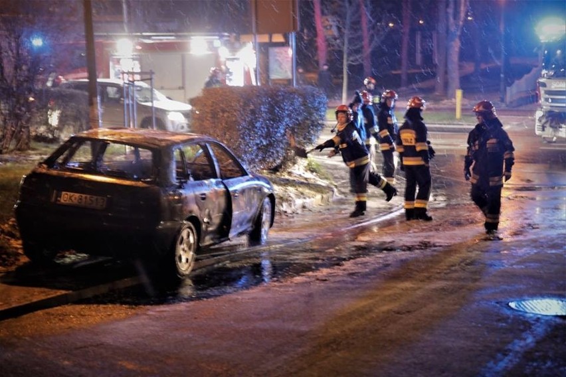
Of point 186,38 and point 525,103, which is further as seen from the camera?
point 525,103

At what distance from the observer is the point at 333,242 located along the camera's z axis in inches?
406

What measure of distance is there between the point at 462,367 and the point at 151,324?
2.41 meters

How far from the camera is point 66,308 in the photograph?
686 cm

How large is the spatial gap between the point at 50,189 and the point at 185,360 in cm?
283

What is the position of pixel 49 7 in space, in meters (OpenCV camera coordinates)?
(-4.14, -3.21, 14.58)

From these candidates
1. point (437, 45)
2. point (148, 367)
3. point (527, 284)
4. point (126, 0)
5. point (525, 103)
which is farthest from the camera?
point (437, 45)

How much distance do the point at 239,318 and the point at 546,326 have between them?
243cm

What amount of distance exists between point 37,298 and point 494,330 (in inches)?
146

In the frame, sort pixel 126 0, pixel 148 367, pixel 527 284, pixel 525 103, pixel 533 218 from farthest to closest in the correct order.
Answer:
pixel 525 103
pixel 126 0
pixel 533 218
pixel 527 284
pixel 148 367

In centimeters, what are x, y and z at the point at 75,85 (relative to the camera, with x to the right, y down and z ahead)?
(-507, -251, 2008)

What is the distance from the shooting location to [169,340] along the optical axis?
5988 mm

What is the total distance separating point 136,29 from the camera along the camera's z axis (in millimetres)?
27922

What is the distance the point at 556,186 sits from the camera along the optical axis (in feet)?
51.0

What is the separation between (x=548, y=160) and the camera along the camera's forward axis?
1959cm

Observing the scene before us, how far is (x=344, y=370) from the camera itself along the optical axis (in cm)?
536

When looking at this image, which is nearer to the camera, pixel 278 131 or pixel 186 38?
pixel 278 131

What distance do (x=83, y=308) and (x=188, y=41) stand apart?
70.4 feet

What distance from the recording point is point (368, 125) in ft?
49.3

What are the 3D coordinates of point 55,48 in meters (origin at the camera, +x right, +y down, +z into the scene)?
(-4.16, -2.57, 15.01)

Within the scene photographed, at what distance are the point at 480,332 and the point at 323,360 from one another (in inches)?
55.5

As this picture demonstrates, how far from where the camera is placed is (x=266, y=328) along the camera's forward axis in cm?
634
